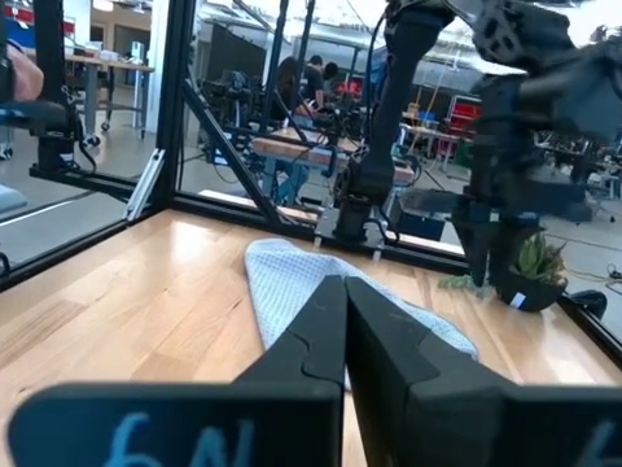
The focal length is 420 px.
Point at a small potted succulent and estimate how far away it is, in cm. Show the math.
Position in the image: (530, 286)
Opposite edges: (513, 306), (560, 246)
Span in the image = sqrt((560 - 513)^2 + (306 - 246)^2) = 76 px
Physical span: about 11.4 cm
Distance from the camera = focal length * physical span / span in the image = 420 * 11.4 / 76 = 63.0 cm
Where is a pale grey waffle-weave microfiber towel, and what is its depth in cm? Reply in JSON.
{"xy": [288, 270], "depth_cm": 62.2}
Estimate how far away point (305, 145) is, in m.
1.999
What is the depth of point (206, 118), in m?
0.758
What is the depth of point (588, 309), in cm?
68.2
